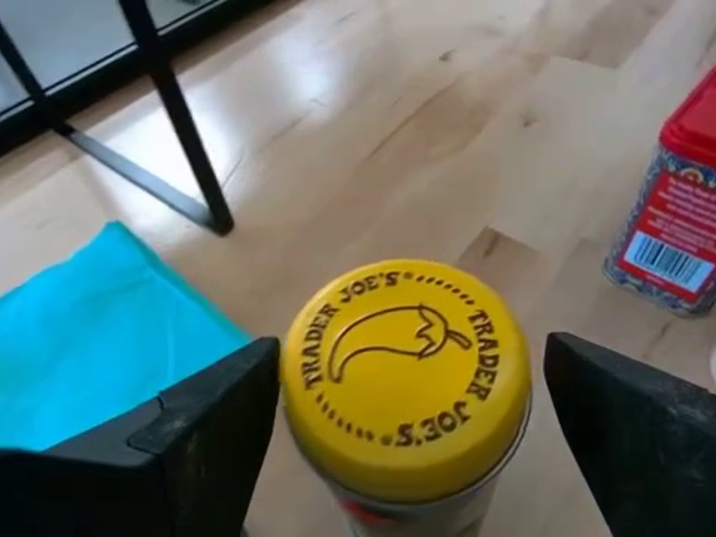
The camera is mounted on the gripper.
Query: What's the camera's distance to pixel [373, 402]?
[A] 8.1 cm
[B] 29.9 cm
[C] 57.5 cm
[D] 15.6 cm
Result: [A] 8.1 cm
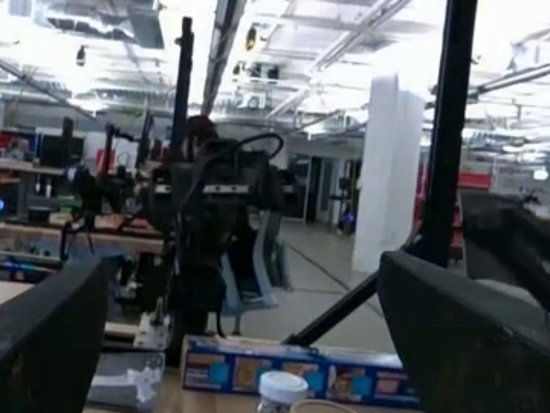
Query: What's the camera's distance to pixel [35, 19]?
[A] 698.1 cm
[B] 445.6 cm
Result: [B] 445.6 cm
